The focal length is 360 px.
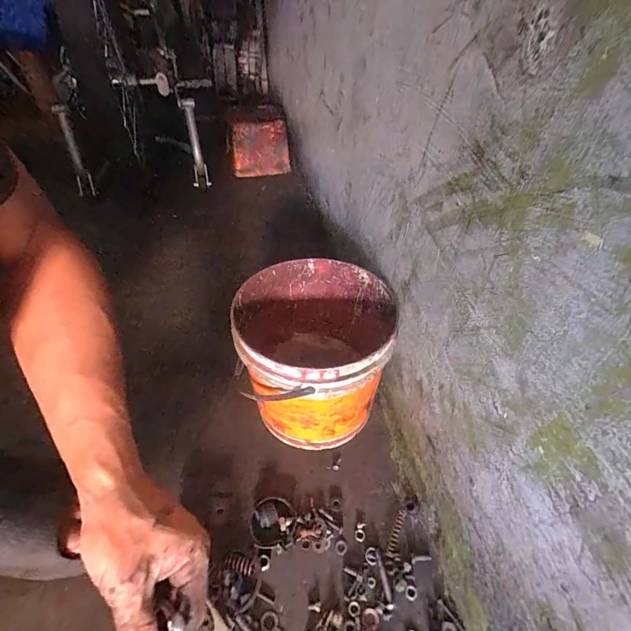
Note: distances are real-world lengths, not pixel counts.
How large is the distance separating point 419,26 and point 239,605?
1.944 ft

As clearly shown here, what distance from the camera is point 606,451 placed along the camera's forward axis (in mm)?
183

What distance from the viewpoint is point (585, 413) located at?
0.632 ft

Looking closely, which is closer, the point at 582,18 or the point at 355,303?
the point at 582,18

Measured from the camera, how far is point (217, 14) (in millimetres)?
1177

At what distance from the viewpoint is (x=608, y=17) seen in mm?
162

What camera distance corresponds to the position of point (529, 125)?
0.688ft

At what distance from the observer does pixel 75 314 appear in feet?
1.004

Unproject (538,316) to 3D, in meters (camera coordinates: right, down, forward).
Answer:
(0.135, 0.001, 0.218)

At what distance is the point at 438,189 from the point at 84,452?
14.11 inches

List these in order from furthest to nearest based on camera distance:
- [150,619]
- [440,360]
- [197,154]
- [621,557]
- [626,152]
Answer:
[197,154], [440,360], [150,619], [621,557], [626,152]

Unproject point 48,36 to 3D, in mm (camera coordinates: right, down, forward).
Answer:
(-636, -665, 858)

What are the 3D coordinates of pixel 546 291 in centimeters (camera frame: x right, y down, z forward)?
(13.5, -1.4, 21.0)

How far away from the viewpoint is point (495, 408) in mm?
270

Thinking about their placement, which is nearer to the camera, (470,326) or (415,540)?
(470,326)

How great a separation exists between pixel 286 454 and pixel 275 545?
0.368ft

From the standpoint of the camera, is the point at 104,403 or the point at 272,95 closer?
the point at 104,403

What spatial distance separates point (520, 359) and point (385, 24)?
0.390m

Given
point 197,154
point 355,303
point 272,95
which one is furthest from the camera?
point 272,95

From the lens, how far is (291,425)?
0.451 m

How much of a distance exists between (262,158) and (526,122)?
3.401ft

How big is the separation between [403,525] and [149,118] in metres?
1.440

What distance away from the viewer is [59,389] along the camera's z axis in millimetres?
292
